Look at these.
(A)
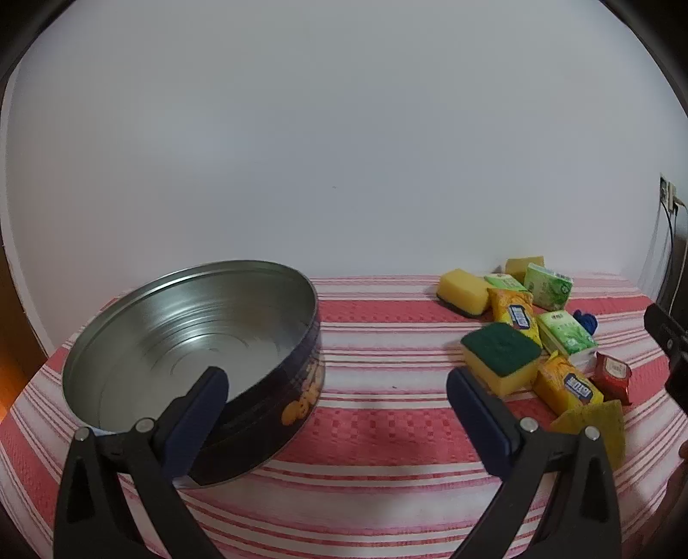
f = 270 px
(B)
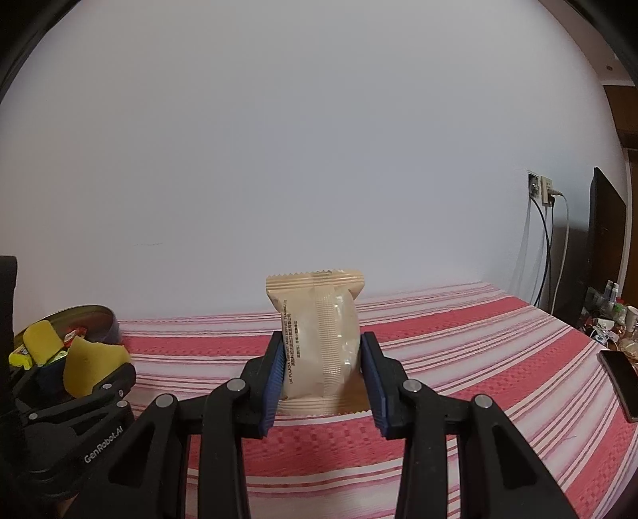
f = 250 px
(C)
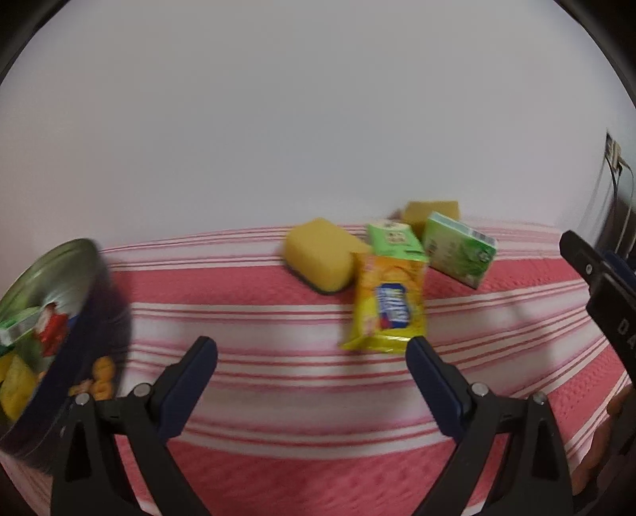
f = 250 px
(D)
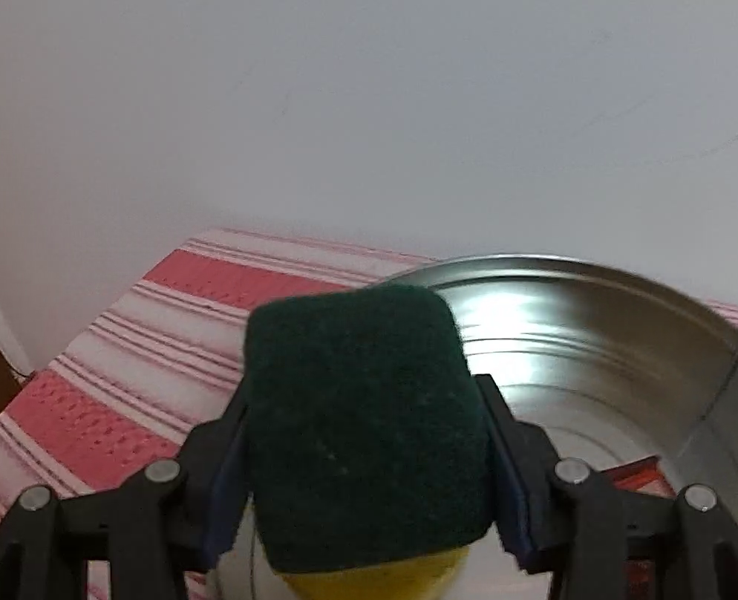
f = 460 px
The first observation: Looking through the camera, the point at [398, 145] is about 32.1 centimeters away.
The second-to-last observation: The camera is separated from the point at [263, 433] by 12.0 centimeters.
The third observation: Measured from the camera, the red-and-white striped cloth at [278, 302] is 20.3 centimeters away.
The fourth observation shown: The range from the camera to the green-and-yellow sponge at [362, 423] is 8.9 centimeters.
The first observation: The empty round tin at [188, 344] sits 26.6 centimeters from the camera.
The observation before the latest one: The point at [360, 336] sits 15.5 centimeters from the camera.
